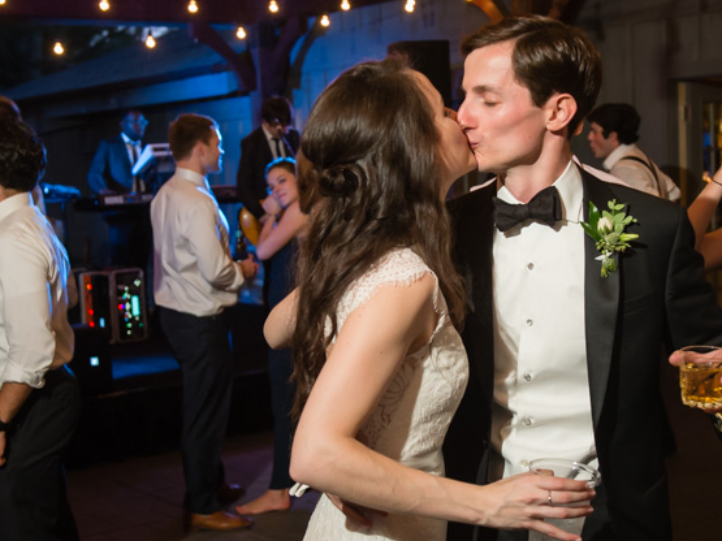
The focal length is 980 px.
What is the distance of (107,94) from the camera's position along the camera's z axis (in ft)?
50.0

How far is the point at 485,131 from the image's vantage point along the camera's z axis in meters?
1.96

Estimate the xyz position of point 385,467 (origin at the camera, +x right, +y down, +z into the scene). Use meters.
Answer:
(0.03, 0.27, 1.34)

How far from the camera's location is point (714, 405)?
181 centimetres

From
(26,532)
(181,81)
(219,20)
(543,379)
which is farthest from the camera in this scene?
(181,81)

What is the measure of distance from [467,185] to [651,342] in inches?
346

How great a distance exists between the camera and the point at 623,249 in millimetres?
1873

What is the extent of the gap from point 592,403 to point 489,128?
1.88 ft

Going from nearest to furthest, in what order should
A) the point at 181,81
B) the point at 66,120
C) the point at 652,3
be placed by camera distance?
the point at 652,3 → the point at 181,81 → the point at 66,120

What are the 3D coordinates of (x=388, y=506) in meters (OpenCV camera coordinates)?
(0.04, 0.33, 1.36)

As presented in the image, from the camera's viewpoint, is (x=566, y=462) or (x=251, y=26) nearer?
(x=566, y=462)

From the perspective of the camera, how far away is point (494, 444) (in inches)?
75.8

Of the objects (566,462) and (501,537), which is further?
(501,537)

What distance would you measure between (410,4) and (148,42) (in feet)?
8.68

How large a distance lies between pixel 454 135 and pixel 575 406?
575 mm

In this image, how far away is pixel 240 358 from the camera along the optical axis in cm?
740

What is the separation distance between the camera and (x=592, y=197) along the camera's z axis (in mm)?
1990

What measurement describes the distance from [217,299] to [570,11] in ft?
18.8

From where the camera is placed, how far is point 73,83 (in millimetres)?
15702

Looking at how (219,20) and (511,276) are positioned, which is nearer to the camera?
(511,276)

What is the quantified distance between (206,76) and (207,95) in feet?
0.85

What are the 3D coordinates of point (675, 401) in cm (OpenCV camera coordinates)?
(222, 92, 692)

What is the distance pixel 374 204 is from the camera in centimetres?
156
